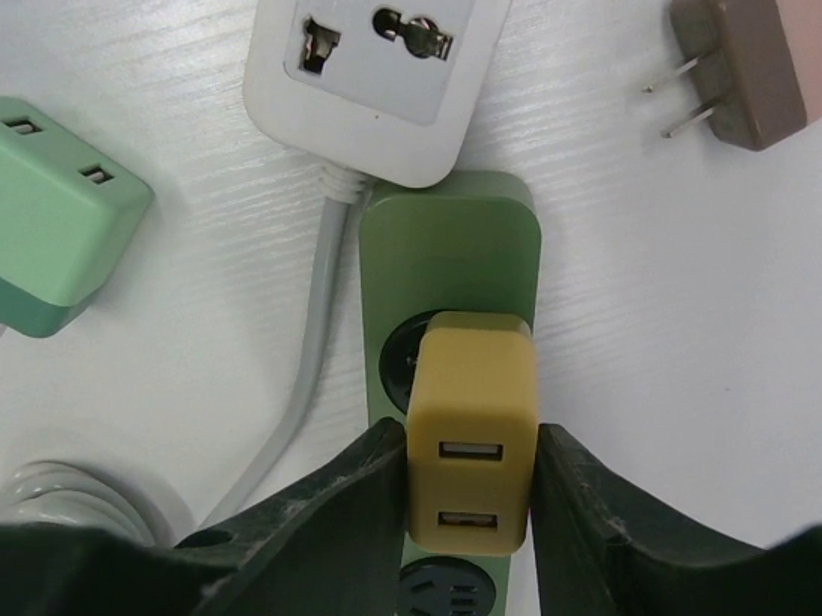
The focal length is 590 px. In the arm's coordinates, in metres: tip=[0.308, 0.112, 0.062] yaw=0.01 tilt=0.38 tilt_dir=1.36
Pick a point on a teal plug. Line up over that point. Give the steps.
Teal plug: at (71, 206)
Where the gripper would land: (467, 429)
Gap right in the picture ≈ -0.091 m
Gap up in the picture ≈ 0.052 m
Picture right, in the arm's axes = (cos(yaw), sin(yaw)) = (cos(0.01), sin(0.01)) = (1.000, 0.010)
Picture up, in the arm's axes = (-sin(yaw), cos(yaw)) = (-0.010, 1.000)
Move = gap right · picture right + gap up · picture up = -0.091 · (1.000, 0.010) + 0.052 · (-0.010, 1.000) = (-0.092, 0.051) m
New position = tip + move = (0.308, 0.112) + (-0.092, 0.051) = (0.216, 0.163) m
Length of the move = √((-0.092)² + 0.051²) = 0.105 m
Lined up before the move (within 0.02 m)? 0.105 ≥ 0.02, so no
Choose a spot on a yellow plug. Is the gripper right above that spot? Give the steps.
Yellow plug: at (472, 413)
Where the gripper would land: (467, 429)
Gap right in the picture ≈ -0.002 m
Gap up in the picture ≈ 0.023 m
Picture right, in the arm's axes = (cos(yaw), sin(yaw)) = (cos(0.01), sin(0.01)) = (1.000, 0.010)
Picture up, in the arm's axes = (-sin(yaw), cos(yaw)) = (-0.010, 1.000)
Move = gap right · picture right + gap up · picture up = -0.002 · (1.000, 0.010) + 0.023 · (-0.010, 1.000) = (-0.002, 0.023) m
New position = tip + move = (0.308, 0.112) + (-0.002, 0.023) = (0.306, 0.135) m
Length of the move = √((-0.002)² + 0.023²) = 0.023 m
Lined up (within 0.02 m)? 0.023 ≥ 0.02, so no
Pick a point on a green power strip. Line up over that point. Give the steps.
Green power strip: at (453, 247)
Where the gripper would land: (467, 429)
Gap right in the picture ≈ -0.003 m
Gap up in the picture ≈ 0.042 m
Picture right, in the arm's axes = (cos(yaw), sin(yaw)) = (cos(0.01), sin(0.01)) = (1.000, 0.010)
Picture up, in the arm's axes = (-sin(yaw), cos(yaw)) = (-0.010, 1.000)
Move = gap right · picture right + gap up · picture up = -0.003 · (1.000, 0.010) + 0.042 · (-0.010, 1.000) = (-0.003, 0.042) m
New position = tip + move = (0.308, 0.112) + (-0.003, 0.042) = (0.305, 0.154) m
Length of the move = √((-0.003)² + 0.042²) = 0.042 m
Lined up before the move (within 0.02 m)? 0.042 ≥ 0.02, so no
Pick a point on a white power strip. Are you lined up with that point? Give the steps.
White power strip: at (362, 83)
Where the gripper would land: (467, 429)
Gap right in the picture ≈ -0.021 m
Gap up in the picture ≈ 0.079 m
Picture right, in the arm's axes = (cos(yaw), sin(yaw)) = (cos(0.01), sin(0.01)) = (1.000, 0.010)
Picture up, in the arm's axes = (-sin(yaw), cos(yaw)) = (-0.010, 1.000)
Move = gap right · picture right + gap up · picture up = -0.021 · (1.000, 0.010) + 0.079 · (-0.010, 1.000) = (-0.022, 0.079) m
New position = tip + move = (0.308, 0.112) + (-0.022, 0.079) = (0.286, 0.191) m
Length of the move = √((-0.022)² + 0.079²) = 0.082 m
Lined up (within 0.02 m)? 0.082 ≥ 0.02, so no
